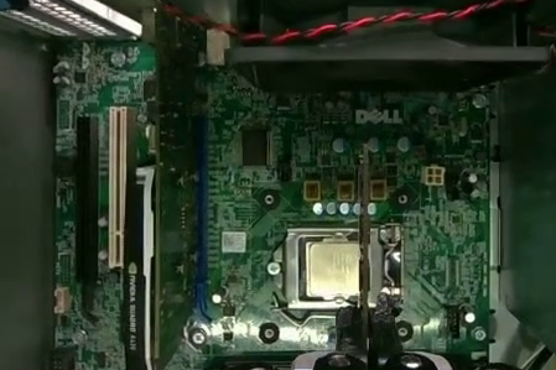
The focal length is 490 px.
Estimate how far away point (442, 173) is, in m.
0.276
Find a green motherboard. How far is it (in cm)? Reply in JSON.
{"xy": [249, 250], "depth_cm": 27.5}
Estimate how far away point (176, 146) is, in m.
0.224
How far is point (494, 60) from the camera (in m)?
0.134
